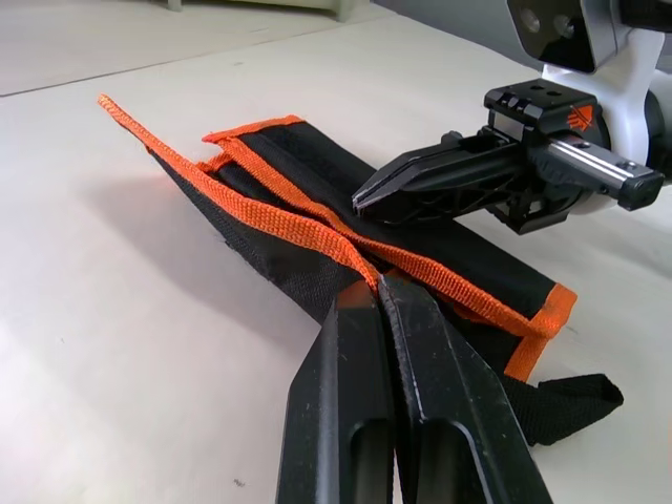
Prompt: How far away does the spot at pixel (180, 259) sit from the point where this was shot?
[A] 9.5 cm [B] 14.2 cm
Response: [B] 14.2 cm

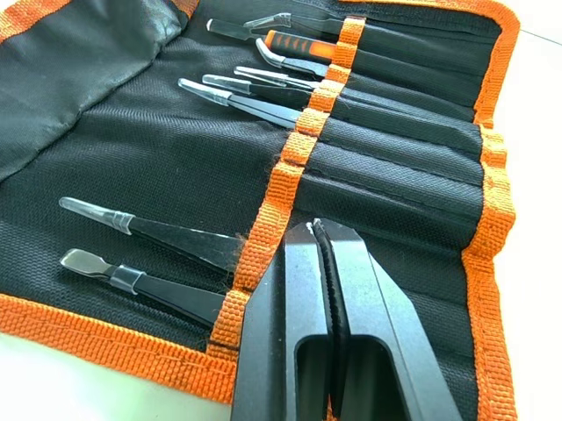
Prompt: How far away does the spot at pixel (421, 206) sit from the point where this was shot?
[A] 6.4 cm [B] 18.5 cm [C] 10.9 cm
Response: [C] 10.9 cm

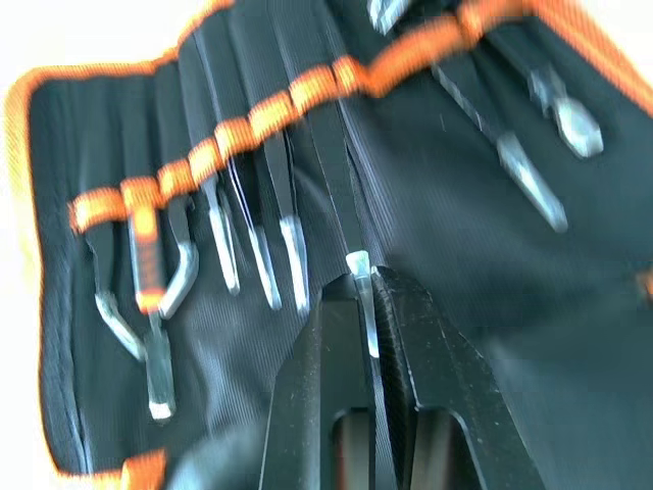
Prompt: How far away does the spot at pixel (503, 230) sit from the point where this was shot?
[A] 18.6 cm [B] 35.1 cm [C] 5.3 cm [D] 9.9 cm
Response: [D] 9.9 cm

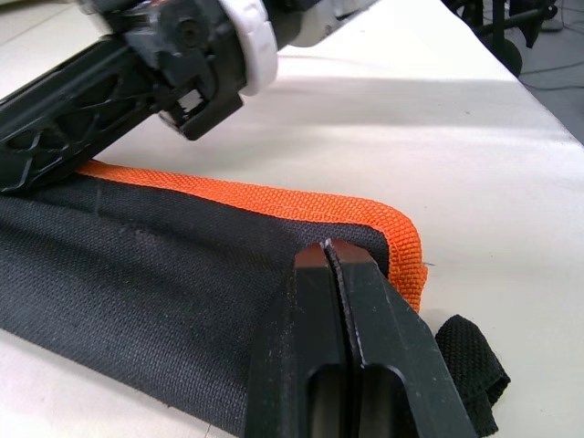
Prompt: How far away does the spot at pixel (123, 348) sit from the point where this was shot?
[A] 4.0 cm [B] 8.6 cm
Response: [B] 8.6 cm

